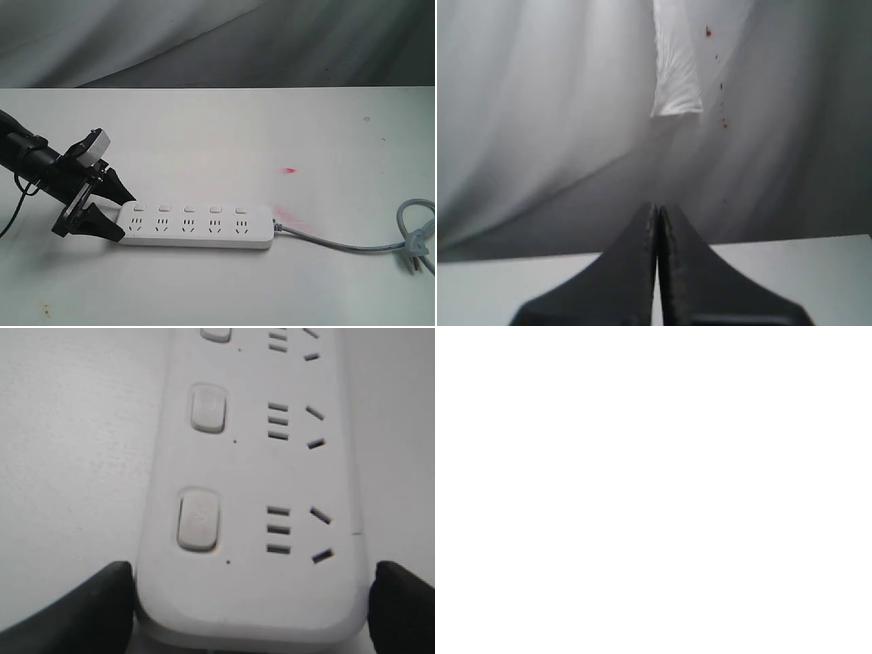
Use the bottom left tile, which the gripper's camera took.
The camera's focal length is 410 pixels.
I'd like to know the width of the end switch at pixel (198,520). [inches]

0.5 inches

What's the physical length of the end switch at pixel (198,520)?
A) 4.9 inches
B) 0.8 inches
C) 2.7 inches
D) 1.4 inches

B

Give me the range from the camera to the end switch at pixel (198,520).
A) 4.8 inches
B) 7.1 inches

A

